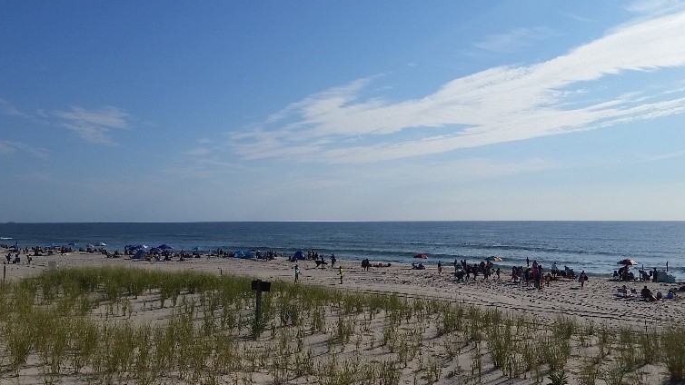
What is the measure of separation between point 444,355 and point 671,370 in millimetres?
3075

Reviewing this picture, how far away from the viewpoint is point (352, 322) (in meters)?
10.3

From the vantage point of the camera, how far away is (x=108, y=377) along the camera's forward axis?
20.0ft

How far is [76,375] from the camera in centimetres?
626

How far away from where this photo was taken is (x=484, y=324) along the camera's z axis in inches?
377

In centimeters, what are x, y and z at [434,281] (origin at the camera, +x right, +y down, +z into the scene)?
(581, 558, 3141)

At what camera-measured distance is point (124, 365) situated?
6.37 meters

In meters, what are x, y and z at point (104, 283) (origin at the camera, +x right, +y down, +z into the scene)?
(-6.79, 2.62, 14.65)

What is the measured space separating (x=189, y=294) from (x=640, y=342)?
35.4 ft

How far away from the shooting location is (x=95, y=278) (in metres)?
15.4

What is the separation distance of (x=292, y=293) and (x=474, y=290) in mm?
15617

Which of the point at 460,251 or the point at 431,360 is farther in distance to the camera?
the point at 460,251

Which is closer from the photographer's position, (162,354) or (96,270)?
(162,354)

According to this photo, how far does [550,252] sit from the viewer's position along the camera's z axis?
198ft

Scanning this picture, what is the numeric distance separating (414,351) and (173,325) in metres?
3.85

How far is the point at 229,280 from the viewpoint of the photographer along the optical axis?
15.0m

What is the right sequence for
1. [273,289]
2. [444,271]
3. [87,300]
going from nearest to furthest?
[87,300], [273,289], [444,271]

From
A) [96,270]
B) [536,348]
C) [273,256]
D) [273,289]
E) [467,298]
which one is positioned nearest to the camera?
[536,348]

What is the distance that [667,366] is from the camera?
20.9 ft

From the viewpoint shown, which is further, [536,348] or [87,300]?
[87,300]

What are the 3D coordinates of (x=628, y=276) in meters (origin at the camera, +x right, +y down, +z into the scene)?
(18.43, 5.44, 31.84)

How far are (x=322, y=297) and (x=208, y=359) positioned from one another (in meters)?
5.71

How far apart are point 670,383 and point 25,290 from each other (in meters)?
13.8
